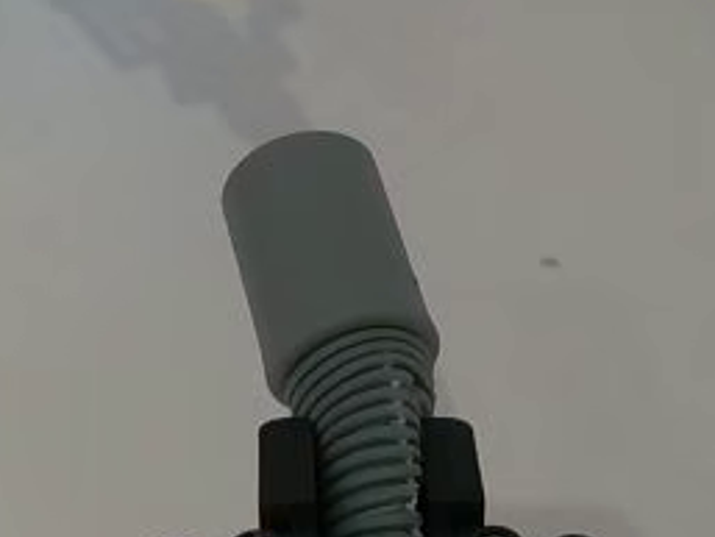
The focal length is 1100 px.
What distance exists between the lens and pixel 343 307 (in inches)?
6.95

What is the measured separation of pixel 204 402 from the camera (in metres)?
0.305

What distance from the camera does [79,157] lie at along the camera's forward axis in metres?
0.360

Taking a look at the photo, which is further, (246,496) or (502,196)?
(502,196)

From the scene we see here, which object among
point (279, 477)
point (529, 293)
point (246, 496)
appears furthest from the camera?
point (529, 293)

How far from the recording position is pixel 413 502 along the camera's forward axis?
162 millimetres

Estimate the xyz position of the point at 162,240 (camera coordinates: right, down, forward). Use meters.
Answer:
(-0.061, -0.008, 0.341)

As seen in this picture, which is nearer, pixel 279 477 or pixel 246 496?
pixel 279 477

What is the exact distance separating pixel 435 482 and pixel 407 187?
0.227 metres

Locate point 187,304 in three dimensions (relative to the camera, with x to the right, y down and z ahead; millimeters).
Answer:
(-51, 11, 327)

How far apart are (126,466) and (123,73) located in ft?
0.518

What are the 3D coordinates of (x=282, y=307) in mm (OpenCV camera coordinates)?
(-12, 7, 180)

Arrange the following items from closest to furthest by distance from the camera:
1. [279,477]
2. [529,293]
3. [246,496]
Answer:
[279,477] < [246,496] < [529,293]

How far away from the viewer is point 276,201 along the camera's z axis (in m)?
0.188

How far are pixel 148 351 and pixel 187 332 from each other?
13mm

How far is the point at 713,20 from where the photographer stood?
0.458 meters

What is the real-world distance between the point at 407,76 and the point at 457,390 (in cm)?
14.3

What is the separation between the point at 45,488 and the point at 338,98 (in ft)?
0.618

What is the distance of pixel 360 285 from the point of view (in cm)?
17.9

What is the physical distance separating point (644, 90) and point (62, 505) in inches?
10.73

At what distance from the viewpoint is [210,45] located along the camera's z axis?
0.404 metres

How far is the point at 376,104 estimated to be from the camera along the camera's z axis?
407 mm
